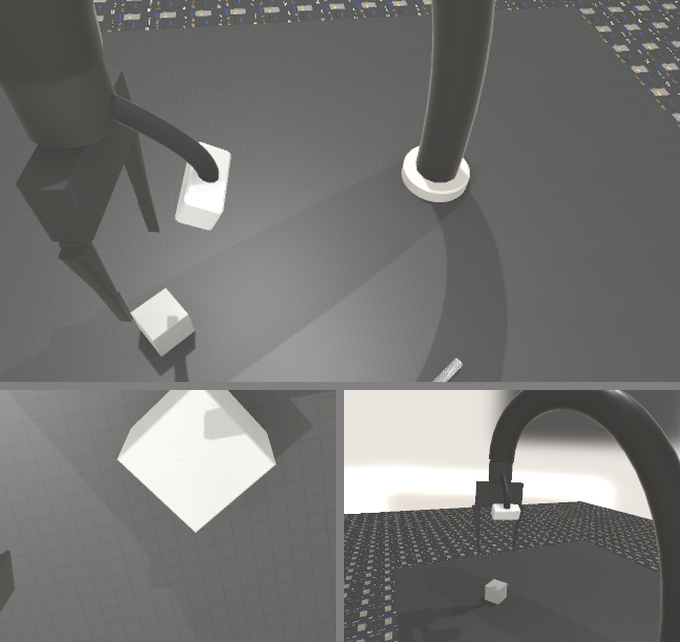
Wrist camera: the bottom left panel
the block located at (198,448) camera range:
8 inches
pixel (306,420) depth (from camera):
9 inches
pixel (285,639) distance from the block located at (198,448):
5 inches
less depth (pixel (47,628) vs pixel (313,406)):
pixel (313,406)
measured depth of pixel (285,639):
11 inches
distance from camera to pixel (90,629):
11 inches
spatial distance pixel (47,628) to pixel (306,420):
6 inches
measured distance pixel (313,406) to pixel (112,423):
3 inches
